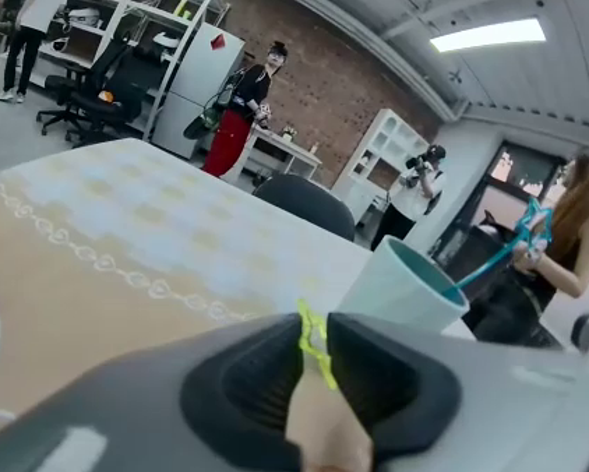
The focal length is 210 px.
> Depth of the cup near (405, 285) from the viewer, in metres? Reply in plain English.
The photo places the cup near (405, 285) at a depth of 0.12 m.
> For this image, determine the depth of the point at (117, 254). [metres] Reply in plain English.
Along the camera's viewing axis, the point at (117, 254) is 0.16 m out.
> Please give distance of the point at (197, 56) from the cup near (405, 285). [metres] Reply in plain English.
The estimated distance from the cup near (405, 285) to the point at (197, 56) is 2.66 m.
